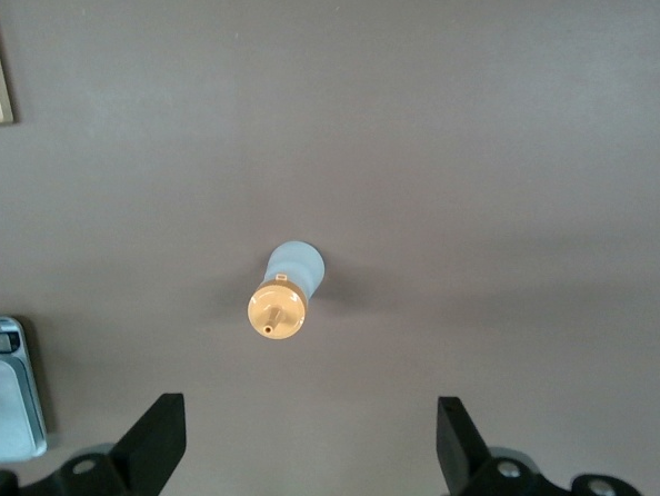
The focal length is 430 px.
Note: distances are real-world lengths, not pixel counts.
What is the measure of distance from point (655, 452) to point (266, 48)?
2.431 feet

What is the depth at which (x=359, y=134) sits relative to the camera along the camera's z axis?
20.13 inches

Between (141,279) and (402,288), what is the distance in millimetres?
338

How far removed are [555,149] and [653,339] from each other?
288mm

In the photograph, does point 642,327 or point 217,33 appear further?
point 642,327

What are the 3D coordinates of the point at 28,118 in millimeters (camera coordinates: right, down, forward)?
(-366, -157, 528)

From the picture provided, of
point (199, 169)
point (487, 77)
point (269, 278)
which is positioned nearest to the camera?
point (269, 278)

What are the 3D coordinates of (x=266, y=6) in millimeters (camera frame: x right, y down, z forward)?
(-72, -274, 487)

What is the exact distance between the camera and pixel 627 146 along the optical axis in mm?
498

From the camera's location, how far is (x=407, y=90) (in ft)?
1.634

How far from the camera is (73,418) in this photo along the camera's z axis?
2.012 ft

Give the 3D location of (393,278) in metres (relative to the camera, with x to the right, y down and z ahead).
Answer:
(0.082, 0.039, 0.547)

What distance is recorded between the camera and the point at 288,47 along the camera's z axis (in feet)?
1.624

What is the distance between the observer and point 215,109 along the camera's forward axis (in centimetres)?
51.4

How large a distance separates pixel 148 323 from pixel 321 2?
45.2 cm

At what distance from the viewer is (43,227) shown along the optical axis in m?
0.556

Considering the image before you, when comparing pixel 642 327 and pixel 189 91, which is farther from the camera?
pixel 642 327

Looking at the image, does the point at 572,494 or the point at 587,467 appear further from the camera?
the point at 587,467

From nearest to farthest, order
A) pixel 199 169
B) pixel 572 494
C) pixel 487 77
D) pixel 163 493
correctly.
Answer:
pixel 572 494 → pixel 487 77 → pixel 199 169 → pixel 163 493

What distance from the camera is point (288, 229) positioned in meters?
0.540

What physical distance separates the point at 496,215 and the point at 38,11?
588 millimetres

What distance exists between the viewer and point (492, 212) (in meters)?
0.523

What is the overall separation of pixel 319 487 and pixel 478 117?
0.548 metres
